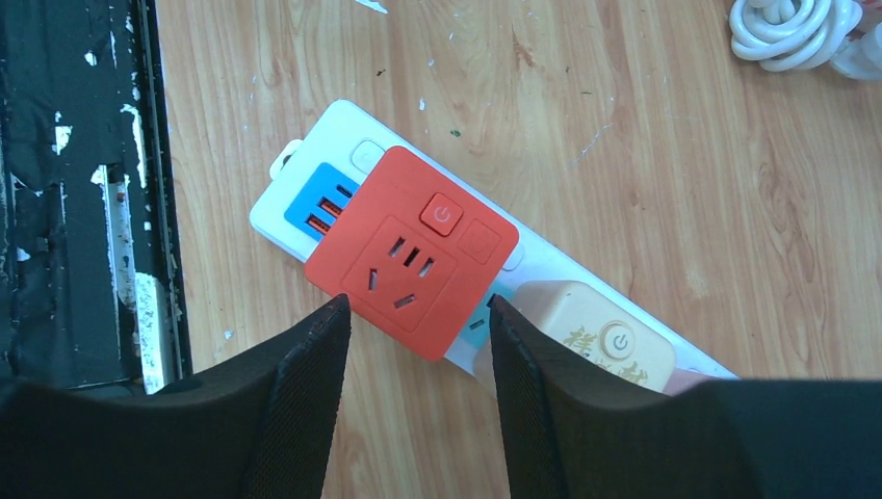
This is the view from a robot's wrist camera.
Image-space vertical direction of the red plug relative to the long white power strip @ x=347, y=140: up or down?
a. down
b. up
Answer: a
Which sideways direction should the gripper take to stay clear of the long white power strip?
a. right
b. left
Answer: a
